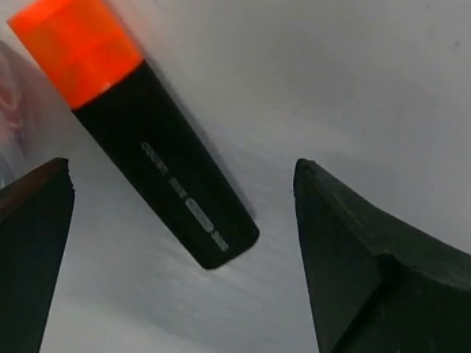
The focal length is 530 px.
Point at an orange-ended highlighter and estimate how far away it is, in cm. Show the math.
Position in the image: (143, 140)
Edges: (105, 151), (176, 99)
Size in the image = √((176 − 105)² + (151 − 99)²) = 88 px
Real size ≈ 2.7 cm
Depth = focal length × real size ÷ size in the image = 530 × 2.7 ÷ 88 = 16.3 cm
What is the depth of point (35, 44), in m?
0.16
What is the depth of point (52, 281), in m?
0.13
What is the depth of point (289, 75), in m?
0.17
